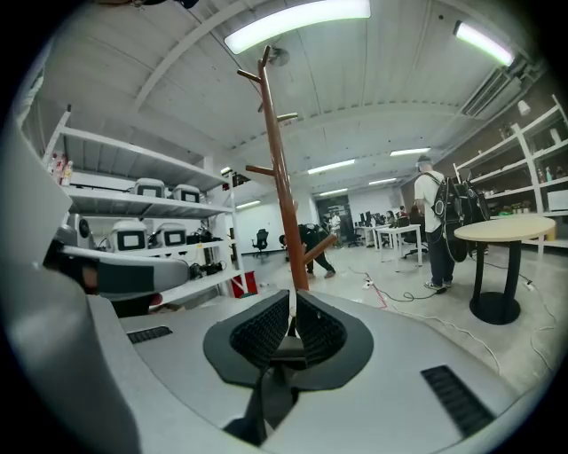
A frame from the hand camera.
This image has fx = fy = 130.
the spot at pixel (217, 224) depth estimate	1.82 m
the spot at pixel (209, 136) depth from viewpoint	1.82 m
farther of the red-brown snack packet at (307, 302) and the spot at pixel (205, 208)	no red-brown snack packet in view
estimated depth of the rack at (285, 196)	0.28 m
